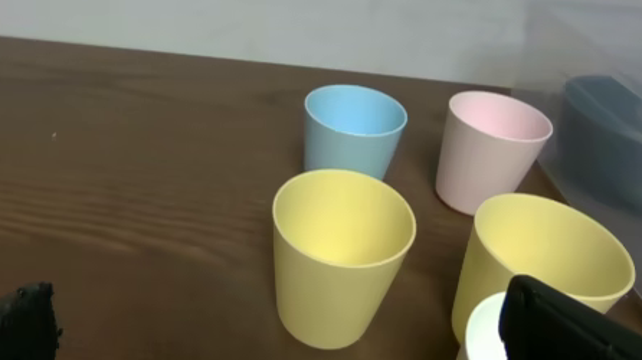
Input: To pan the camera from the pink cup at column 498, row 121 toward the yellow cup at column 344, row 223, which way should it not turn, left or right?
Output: Right.
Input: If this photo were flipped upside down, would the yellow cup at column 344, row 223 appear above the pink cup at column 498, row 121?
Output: Yes.
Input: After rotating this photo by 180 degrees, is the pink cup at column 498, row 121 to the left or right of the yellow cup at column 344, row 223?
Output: Left.
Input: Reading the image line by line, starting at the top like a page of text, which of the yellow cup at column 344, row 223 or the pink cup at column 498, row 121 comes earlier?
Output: The pink cup.
